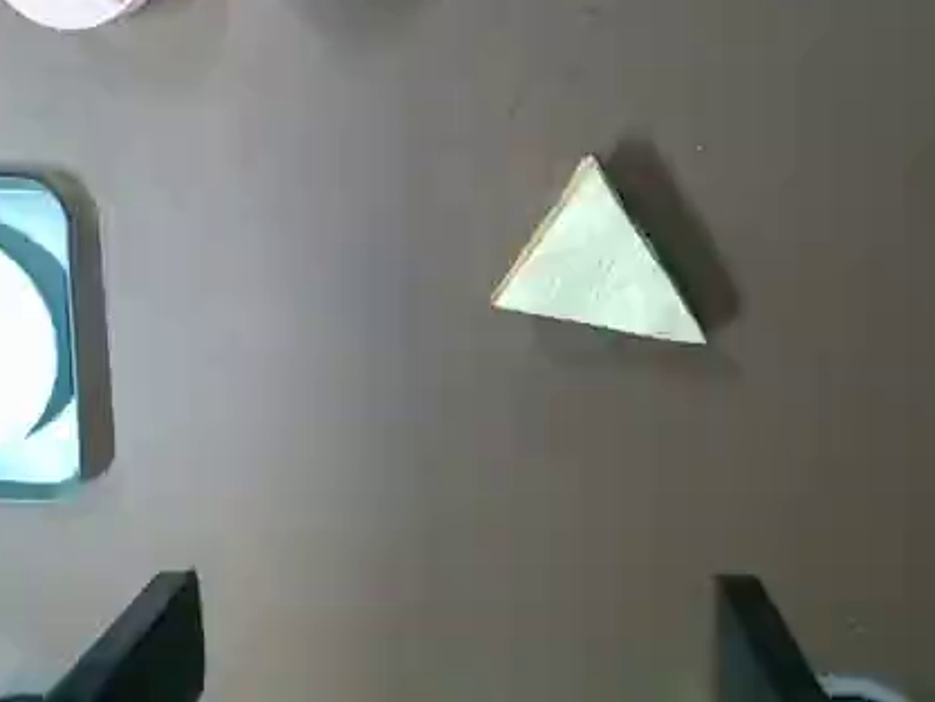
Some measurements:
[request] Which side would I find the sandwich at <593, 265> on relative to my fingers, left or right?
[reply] Right.
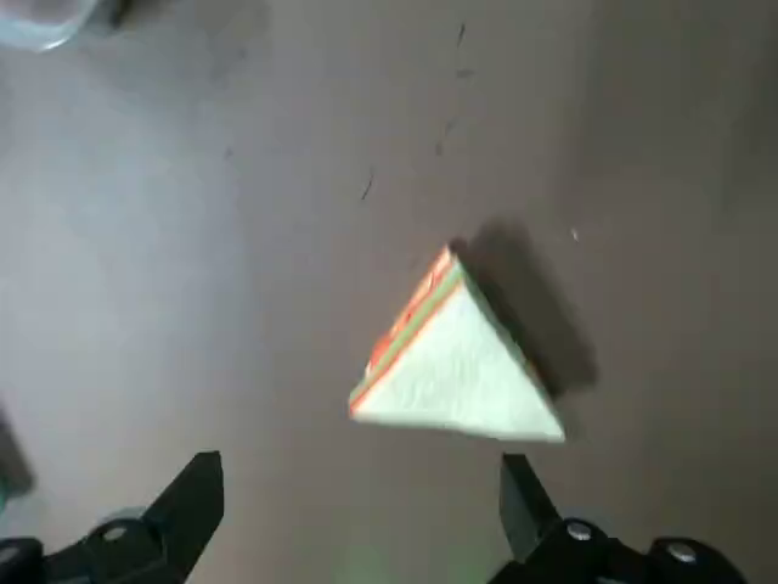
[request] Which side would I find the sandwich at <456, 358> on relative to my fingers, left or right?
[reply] Right.
